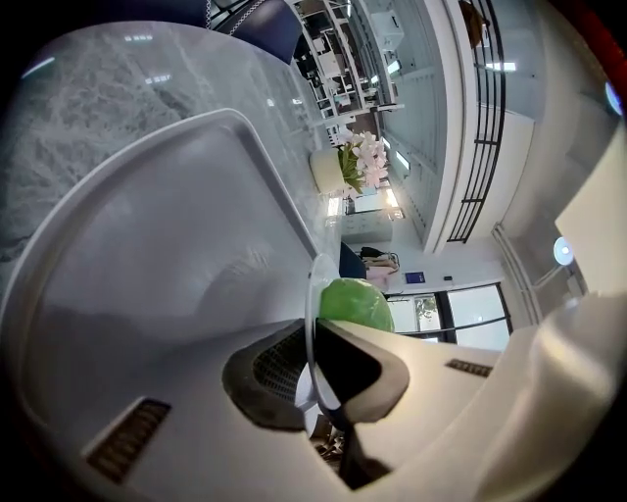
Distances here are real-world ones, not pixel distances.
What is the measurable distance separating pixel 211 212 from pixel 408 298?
156.57 inches

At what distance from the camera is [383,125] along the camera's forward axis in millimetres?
4796

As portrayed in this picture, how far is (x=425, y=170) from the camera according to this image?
2621 millimetres

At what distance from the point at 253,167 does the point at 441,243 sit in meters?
4.27

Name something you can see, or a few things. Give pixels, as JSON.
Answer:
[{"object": "vegetable", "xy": [355, 302]}]

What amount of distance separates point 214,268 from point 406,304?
12.861 feet

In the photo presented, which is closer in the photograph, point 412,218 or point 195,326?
point 195,326

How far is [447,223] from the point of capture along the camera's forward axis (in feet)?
8.21

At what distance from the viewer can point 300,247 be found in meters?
0.24

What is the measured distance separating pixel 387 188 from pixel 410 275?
11.460 feet

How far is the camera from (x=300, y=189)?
11.78 inches

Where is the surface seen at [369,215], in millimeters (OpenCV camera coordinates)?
(1747, -996, 4282)

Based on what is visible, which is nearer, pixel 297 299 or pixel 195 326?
pixel 195 326

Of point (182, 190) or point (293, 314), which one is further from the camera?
point (293, 314)

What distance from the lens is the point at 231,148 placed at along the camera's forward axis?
118 millimetres

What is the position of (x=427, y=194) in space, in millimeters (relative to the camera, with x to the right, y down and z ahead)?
(2622, -1215, 2772)

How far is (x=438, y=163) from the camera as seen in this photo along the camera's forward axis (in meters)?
1.99

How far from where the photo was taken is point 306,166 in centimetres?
34.4
